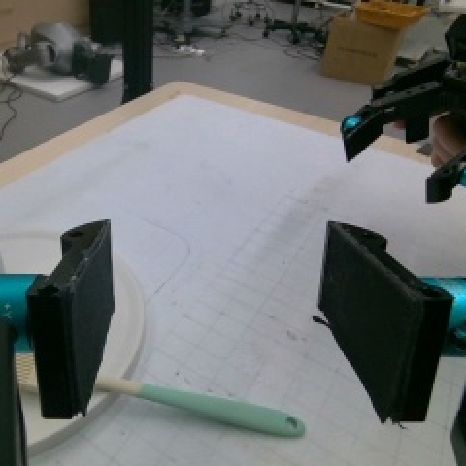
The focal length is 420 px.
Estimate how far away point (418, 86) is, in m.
0.320
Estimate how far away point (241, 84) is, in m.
2.643
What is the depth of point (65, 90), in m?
2.327
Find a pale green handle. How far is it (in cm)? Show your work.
Pixel: (263, 420)
Edge pixels: (139, 388), (303, 429)
Span in pixels = sqrt((303 - 139)^2 + (429 - 388)^2) = 169 px
Real span: about 10.6 cm
Depth = focal length * real span / span in pixels = 420 * 10.6 / 169 = 26.3 cm
